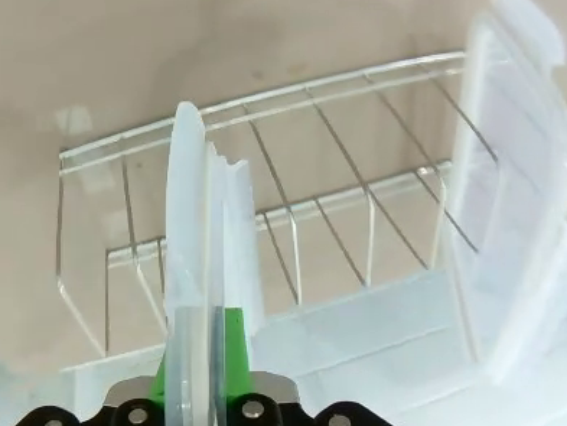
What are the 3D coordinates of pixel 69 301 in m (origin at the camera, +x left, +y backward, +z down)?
(0.160, -0.369, 0.066)

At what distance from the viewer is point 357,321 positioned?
1.64 m

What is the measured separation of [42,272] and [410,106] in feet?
0.92

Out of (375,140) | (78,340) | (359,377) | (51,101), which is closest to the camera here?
(51,101)

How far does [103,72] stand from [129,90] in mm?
18

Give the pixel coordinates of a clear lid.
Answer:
(186, 224)

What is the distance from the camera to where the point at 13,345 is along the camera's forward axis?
15.40 inches

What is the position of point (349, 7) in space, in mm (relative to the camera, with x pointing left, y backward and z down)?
(-39, -281, -116)

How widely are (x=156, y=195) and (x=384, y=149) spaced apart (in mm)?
156

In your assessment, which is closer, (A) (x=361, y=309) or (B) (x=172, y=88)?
(B) (x=172, y=88)

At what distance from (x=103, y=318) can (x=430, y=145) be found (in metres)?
0.28

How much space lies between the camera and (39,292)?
1.184ft

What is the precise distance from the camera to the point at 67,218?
1.073 ft

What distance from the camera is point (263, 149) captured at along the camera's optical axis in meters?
0.33

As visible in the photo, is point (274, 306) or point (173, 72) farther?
point (274, 306)

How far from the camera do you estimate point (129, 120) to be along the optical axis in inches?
11.58

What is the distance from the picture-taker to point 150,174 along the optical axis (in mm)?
321

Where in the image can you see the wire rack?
[306, 238]

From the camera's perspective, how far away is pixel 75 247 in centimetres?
34.4
